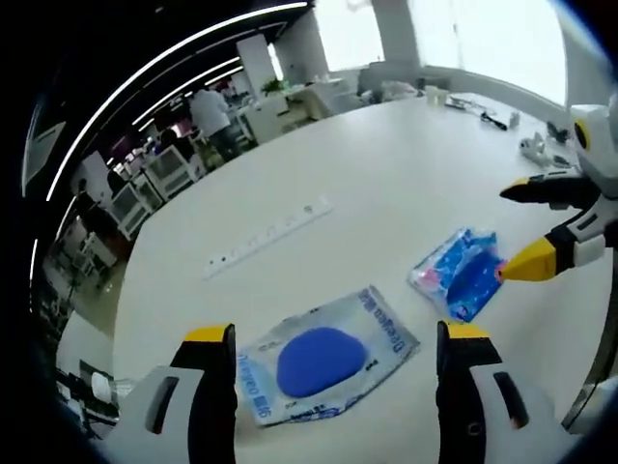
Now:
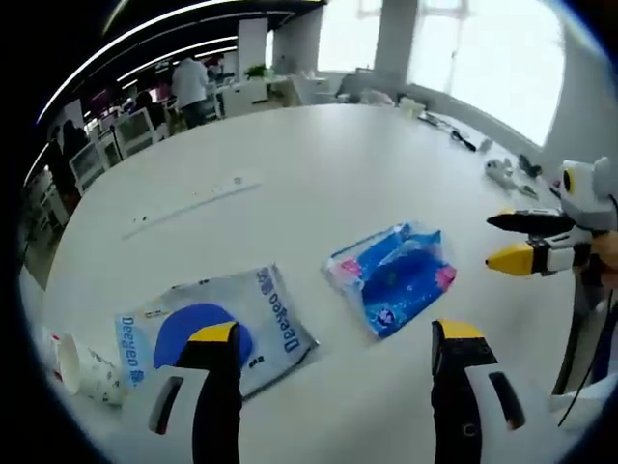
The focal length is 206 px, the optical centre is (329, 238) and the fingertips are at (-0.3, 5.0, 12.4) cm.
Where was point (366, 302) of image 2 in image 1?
[449, 303]
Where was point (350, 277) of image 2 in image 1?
[433, 286]
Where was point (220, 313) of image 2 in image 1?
[335, 333]
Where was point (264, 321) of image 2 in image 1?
[373, 332]
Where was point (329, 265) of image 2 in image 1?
[414, 277]
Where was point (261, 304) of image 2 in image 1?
[368, 320]
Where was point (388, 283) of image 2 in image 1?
[462, 285]
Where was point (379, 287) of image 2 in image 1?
[456, 290]
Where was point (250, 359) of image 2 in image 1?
[366, 363]
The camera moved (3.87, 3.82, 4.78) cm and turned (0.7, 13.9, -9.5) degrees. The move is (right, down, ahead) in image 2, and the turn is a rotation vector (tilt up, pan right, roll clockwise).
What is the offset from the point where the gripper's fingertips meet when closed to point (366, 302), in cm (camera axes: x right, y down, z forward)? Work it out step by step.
Match in image 1: (449, 303)
Lens distortion: too large to triangulate
Depth by eye ≈ 19.1 cm
Right of the camera ≈ 3.7 cm
Down from the camera ≈ 6.2 cm
From the fingertips = (right, down, depth) - fingertips = (3.7, 6.2, 19.1) - (-0.3, 5.0, 12.4) = (4.0, 1.2, 6.7) cm
Between the fingers? no
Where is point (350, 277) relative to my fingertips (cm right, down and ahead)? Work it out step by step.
Match in image 1: (433, 286)
Lens distortion: too large to triangulate
Depth by eye ≈ 18.2 cm
Right of the camera = (x - centre x) · depth / focal length = (350 - 329) · 18.2 / 206 = 1.9 cm
Down from the camera = (y - centre y) · depth / focal length = (277 - 238) · 18.2 / 206 = 3.4 cm
From the fingertips = (right, down, depth) - fingertips = (1.9, 3.4, 18.2) - (-0.3, 5.0, 12.4) = (2.2, -1.6, 5.8) cm
Between the fingers? no
